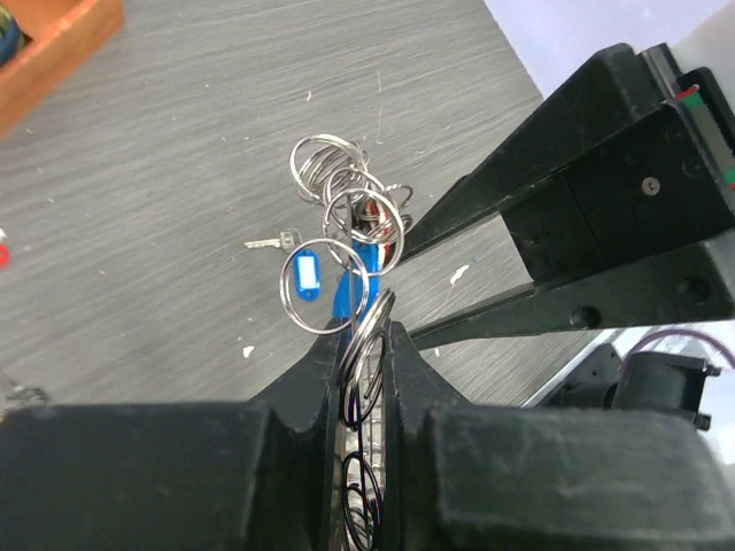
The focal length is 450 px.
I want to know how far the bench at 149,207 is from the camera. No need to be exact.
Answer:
roughly 0.39 meters
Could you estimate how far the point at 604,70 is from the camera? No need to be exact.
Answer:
roughly 0.12 meters
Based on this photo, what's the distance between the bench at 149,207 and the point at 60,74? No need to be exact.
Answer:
roughly 0.13 meters
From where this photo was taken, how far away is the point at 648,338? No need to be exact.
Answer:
roughly 0.55 meters
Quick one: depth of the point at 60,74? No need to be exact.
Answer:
roughly 0.38 meters
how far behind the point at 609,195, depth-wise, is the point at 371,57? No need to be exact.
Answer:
roughly 0.38 meters
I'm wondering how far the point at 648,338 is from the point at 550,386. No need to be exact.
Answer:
roughly 0.16 meters
